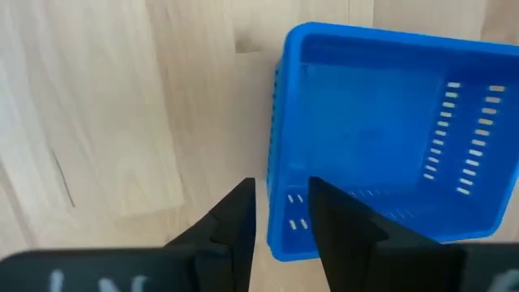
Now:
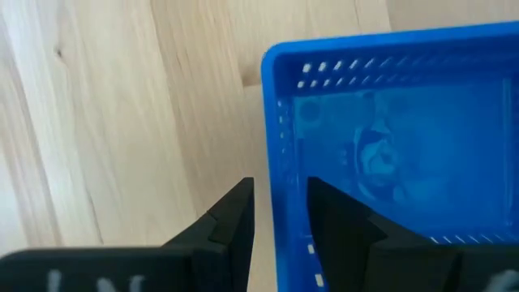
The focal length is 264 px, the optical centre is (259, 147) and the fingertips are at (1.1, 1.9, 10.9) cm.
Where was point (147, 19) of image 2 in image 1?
out of view
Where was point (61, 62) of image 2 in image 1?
out of view
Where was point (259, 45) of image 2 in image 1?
[256, 14]
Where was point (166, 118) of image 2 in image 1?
[150, 75]
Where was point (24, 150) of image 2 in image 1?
out of view
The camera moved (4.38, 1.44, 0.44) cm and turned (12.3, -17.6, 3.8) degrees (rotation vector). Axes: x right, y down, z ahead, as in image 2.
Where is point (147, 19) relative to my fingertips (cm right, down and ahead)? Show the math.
In image 1: out of view, so can't triangulate
Depth by eye: about 16.2 cm
Right of the camera = (x - centre x) * depth / focal length = (147 - 259) * 16.2 / 264 = -6.9 cm
Down from the camera = (y - centre y) * depth / focal length = (19 - 147) * 16.2 / 264 = -7.9 cm
Offset = (right, down, depth) - fingertips = (-6.9, -7.9, 16.2) - (1.1, 1.9, 10.9) = (-8.0, -9.8, 5.3) cm
Between the fingers? no
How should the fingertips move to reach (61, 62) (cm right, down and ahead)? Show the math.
In image 1: out of view, so can't triangulate
Depth by eye: about 16.7 cm
Right of the camera: about -12.7 cm
Down from the camera: about -5.5 cm
Offset = (right, down, depth) - fingertips = (-12.7, -5.5, 16.7) - (1.1, 1.9, 10.9) = (-13.8, -7.4, 5.8) cm
Between the fingers? no
